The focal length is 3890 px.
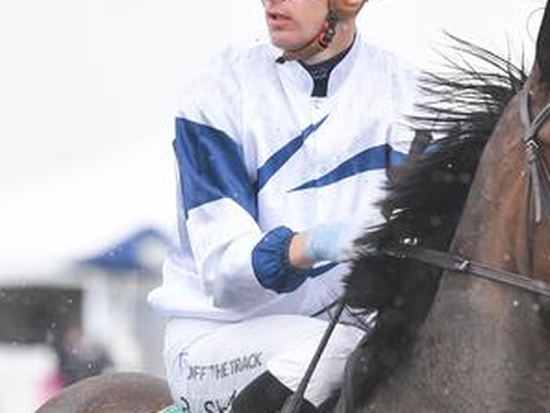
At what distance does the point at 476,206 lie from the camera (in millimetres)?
9958

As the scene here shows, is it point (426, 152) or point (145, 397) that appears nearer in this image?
point (426, 152)

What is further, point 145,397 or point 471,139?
point 145,397

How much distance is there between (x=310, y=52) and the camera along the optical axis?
1111 centimetres

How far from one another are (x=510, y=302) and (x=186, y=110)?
157 cm

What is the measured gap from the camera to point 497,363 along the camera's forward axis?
968 cm

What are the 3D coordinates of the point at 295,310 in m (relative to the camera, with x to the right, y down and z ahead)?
(0.06, 0.29, 10.96)

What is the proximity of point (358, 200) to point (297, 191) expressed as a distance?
7.8 inches

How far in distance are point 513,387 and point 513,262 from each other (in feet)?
1.05

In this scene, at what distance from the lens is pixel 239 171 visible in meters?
10.8

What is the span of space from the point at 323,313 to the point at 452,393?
3.89 feet

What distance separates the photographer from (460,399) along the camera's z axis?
9.79 metres

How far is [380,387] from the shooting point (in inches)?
403

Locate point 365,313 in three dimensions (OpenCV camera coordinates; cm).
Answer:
(24, 29, 1033)

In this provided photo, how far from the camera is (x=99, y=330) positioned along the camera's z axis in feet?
157

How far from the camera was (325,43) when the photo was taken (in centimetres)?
1108

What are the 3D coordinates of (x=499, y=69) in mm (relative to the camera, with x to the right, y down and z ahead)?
(593, -363, 10290)

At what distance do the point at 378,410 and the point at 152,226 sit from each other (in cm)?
3345

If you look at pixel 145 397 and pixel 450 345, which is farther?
pixel 145 397

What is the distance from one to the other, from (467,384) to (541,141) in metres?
0.66

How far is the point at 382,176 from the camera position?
11.0 m
